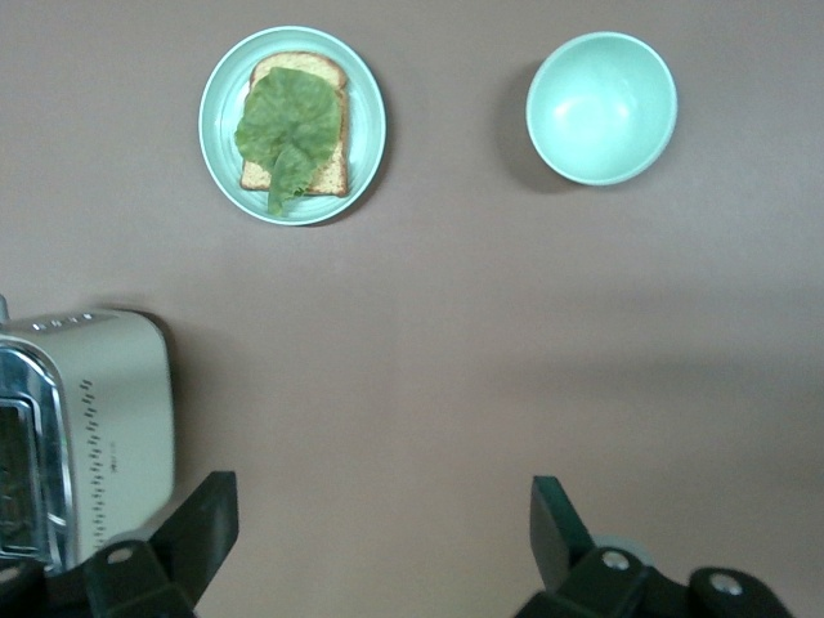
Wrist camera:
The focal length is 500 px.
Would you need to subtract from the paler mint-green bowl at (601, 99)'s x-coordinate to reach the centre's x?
yes
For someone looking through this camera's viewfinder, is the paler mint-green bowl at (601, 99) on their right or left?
right
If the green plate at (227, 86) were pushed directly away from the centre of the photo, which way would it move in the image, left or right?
left
